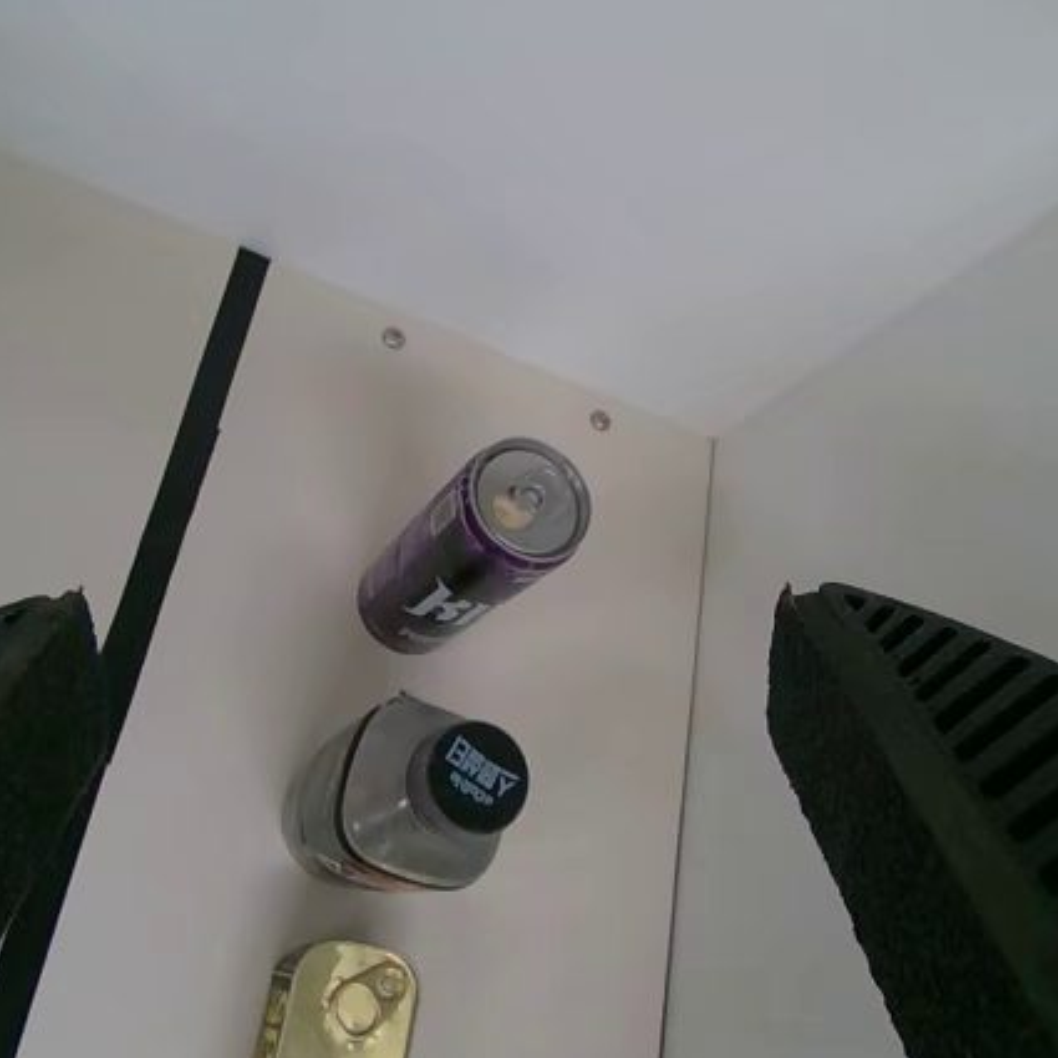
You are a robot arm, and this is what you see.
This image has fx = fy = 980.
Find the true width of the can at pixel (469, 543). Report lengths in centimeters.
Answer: 5.4 cm
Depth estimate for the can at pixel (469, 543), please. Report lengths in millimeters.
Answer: 392 mm
